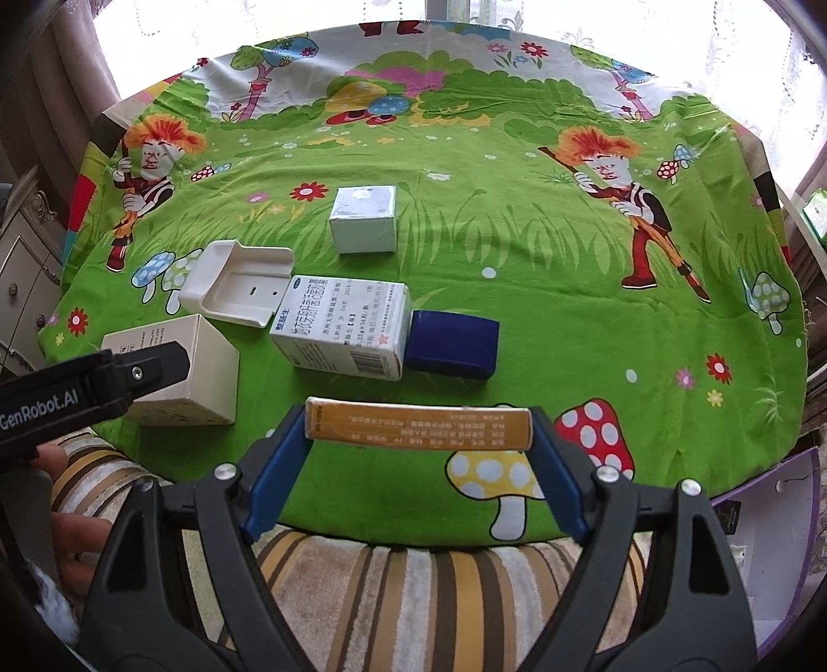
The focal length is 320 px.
Query: Suppose two grippers wait at opposite side edges of the image. Which one, left or right, has the shorter reach to the white tray-like holder at (236, 283)? Format: JSON
Result: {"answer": "left"}
Query: Would it be wrong to say the part of the white tray-like holder at (236, 283) is in the left half of the picture? Format: JSON
Result: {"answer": "no"}
